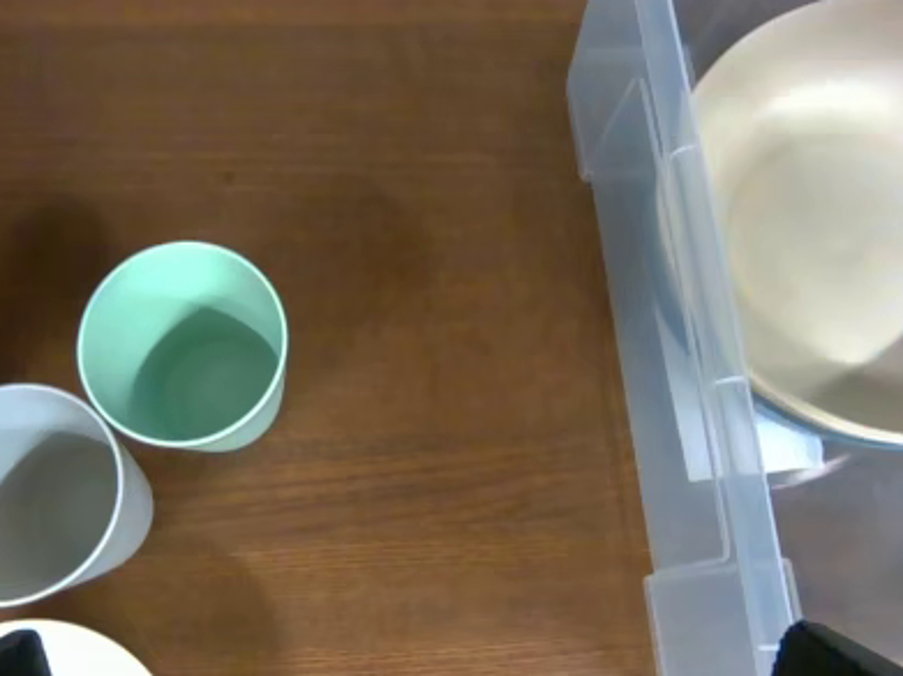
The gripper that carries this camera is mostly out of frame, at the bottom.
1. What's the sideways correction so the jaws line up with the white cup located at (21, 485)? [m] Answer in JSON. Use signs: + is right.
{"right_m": -0.174}
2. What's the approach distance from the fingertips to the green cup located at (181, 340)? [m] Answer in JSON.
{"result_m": 0.253}
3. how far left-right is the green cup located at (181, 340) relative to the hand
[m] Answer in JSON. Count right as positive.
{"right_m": -0.112}
